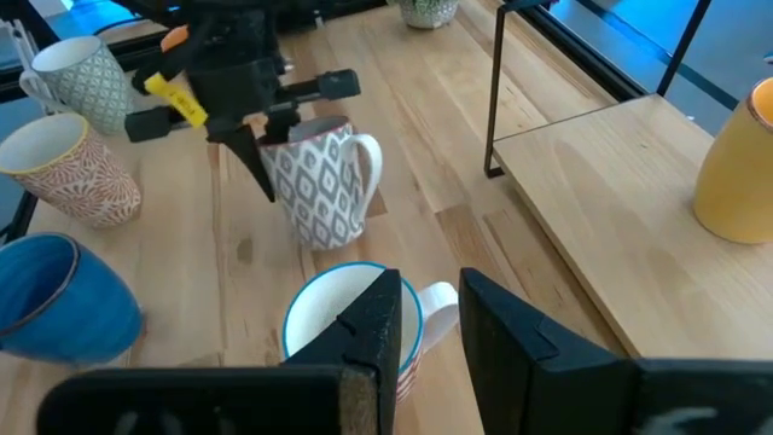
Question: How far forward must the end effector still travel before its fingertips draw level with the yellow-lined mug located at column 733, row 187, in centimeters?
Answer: 16.7cm

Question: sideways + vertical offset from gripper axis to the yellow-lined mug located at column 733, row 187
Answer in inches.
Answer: right: 9.0in, then down: 0.8in

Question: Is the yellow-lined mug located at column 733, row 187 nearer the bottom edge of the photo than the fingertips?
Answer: no

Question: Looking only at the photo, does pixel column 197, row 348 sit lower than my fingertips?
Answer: yes

